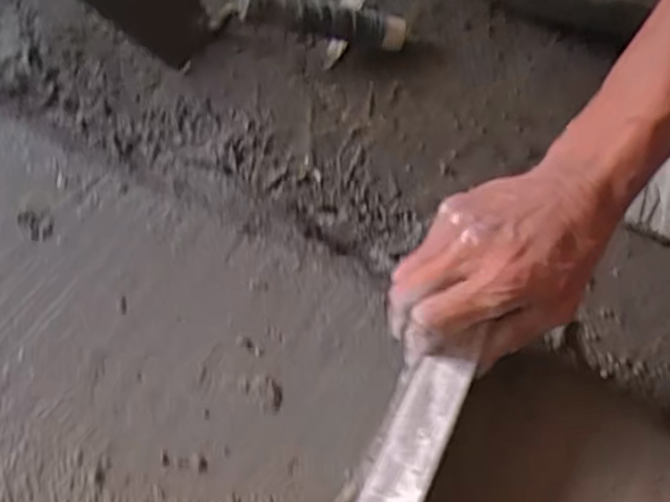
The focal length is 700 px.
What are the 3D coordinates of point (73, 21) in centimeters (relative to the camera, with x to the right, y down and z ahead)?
(-23.0, -20.2, 61.9)

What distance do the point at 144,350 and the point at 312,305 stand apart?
4.06 inches

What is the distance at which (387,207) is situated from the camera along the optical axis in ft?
1.794

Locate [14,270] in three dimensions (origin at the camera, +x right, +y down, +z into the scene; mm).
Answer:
(-197, 12, 435)

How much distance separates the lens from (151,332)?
0.420 m

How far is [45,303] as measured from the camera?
1.396ft

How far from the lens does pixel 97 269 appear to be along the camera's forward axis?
1.429 feet

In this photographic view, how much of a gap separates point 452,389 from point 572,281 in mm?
82

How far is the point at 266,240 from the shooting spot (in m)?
0.456

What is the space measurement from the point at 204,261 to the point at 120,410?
3.99 inches

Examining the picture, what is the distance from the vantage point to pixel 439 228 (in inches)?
14.89

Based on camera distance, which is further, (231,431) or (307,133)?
(307,133)

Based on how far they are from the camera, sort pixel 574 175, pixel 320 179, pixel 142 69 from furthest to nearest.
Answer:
pixel 142 69 → pixel 320 179 → pixel 574 175

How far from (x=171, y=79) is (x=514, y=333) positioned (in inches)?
14.92

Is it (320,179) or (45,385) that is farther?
(320,179)

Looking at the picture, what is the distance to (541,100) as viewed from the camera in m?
0.607

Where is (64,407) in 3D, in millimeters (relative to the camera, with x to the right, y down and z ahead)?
(-151, 88, 396)

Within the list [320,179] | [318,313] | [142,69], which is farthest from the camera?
[142,69]

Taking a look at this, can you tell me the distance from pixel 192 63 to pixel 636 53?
37.6 cm

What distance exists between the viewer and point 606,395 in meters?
0.461

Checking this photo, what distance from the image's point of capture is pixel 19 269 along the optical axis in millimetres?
436

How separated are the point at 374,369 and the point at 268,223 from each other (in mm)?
125

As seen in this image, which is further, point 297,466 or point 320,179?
point 320,179
